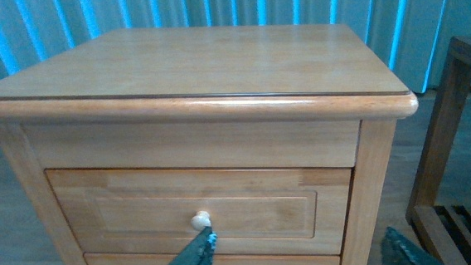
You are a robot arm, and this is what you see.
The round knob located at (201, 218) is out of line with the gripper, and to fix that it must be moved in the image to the right.
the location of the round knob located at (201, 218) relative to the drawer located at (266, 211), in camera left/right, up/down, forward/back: 80 millimetres left, 8 millimetres down and 10 millimetres back
